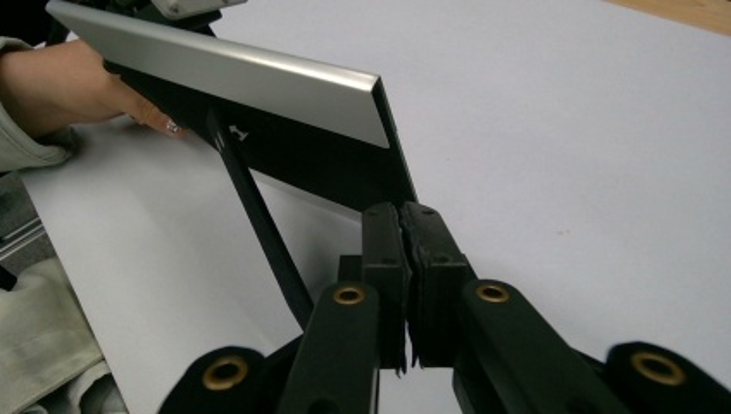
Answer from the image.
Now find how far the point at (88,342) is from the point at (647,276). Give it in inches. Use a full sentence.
The actual distance between the point at (647,276) and the point at (88,342) is close to 14.6 in.
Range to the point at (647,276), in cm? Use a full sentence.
Along the camera's viewing axis, the point at (647,276) is 21.3 cm out.
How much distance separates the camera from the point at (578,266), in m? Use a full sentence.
The z-distance from the camera to the point at (578,266) is 0.221 m.
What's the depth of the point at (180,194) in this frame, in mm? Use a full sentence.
The range from the camera to the point at (180,194) is 294 mm.
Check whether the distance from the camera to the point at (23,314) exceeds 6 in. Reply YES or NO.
YES
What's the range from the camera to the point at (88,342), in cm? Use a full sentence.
Relative to the camera, the point at (88,342) sits at a depth of 27.0 cm.
